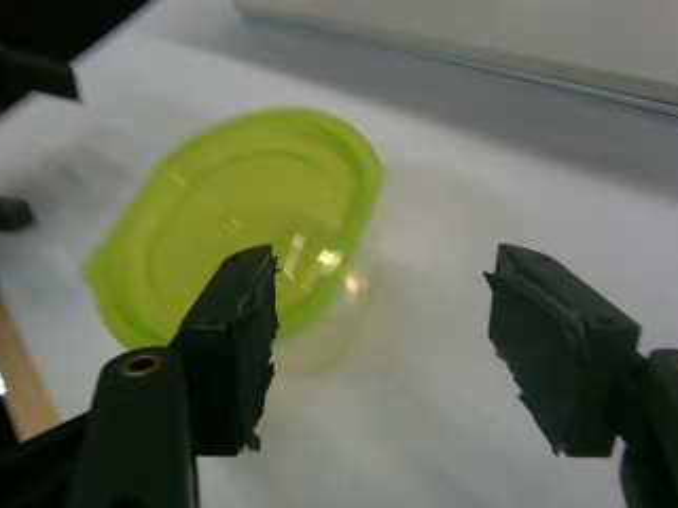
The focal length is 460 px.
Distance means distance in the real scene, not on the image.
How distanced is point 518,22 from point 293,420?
22.4 centimetres

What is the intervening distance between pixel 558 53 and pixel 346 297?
15.1 centimetres

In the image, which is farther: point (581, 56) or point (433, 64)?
point (433, 64)

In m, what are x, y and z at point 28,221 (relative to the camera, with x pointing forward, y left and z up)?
(0.230, 0.155, 0.016)

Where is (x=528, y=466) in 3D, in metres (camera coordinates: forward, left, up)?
(0.144, -0.060, -0.068)

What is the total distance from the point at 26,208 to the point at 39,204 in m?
0.11

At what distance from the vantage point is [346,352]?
18.6 cm

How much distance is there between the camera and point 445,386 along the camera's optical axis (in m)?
0.17

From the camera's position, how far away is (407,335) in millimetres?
181

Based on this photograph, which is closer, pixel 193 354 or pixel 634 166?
pixel 193 354

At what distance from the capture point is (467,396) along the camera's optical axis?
16.2cm

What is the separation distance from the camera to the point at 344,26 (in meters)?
0.30

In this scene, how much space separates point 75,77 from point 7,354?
0.543 ft

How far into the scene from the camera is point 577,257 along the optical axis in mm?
173

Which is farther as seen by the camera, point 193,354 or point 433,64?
point 433,64

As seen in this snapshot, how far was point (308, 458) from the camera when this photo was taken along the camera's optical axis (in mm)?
170

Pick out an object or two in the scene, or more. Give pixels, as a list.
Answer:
- green-lidded tub (246, 212)

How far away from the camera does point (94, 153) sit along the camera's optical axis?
335 millimetres
